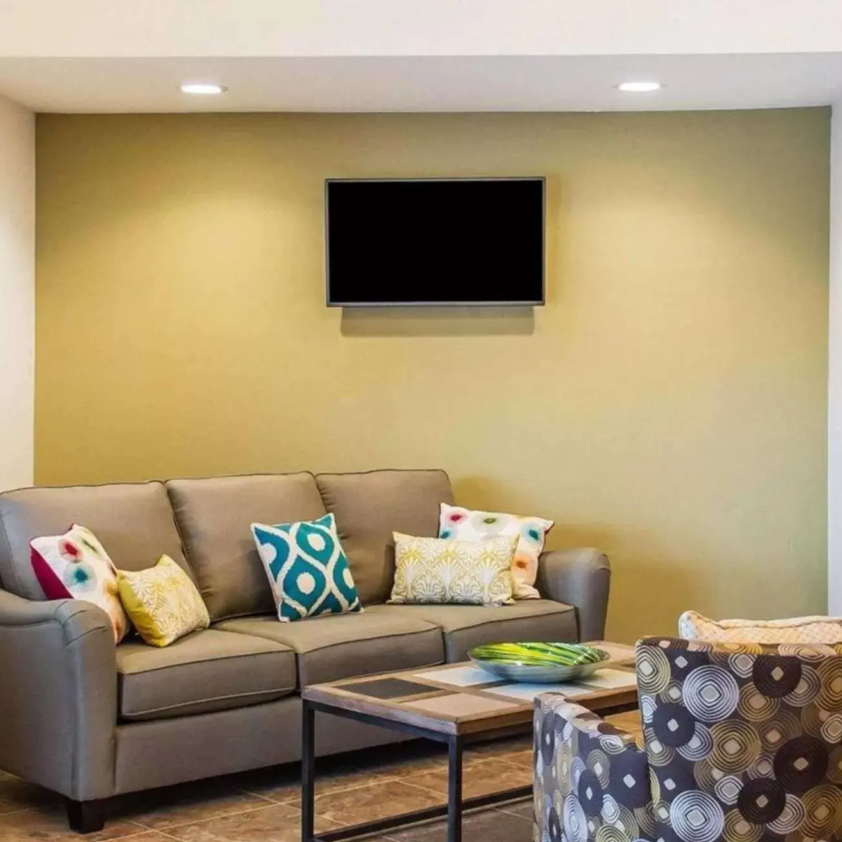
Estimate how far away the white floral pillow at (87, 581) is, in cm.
442.2
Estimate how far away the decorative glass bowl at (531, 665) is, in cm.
400.4
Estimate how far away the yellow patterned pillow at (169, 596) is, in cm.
454.3
